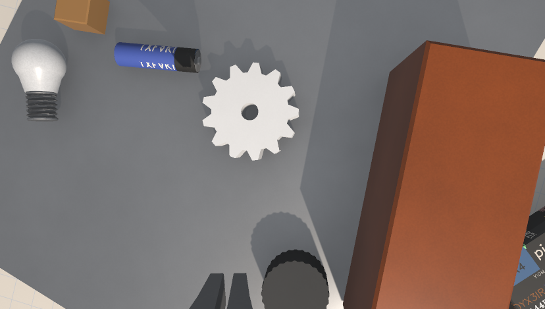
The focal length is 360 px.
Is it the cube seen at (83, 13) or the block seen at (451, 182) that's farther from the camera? the cube
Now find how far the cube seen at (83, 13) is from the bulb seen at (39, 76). 45 millimetres
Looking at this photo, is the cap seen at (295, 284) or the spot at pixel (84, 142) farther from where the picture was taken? the spot at pixel (84, 142)
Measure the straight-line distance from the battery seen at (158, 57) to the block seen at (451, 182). 171 millimetres
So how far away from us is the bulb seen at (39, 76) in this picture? 212 millimetres
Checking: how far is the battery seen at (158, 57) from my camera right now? 214 millimetres
